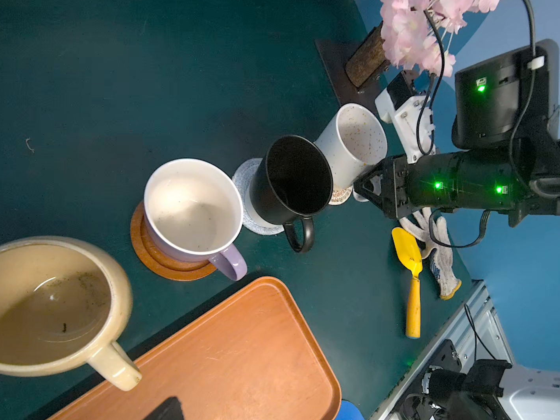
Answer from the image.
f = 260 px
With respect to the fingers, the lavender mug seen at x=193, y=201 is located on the left.
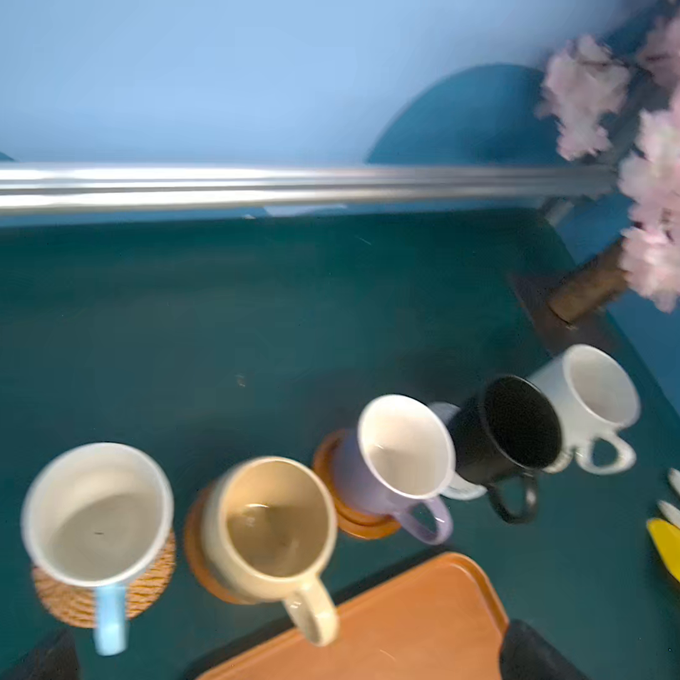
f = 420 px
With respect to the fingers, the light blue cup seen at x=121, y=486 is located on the left.
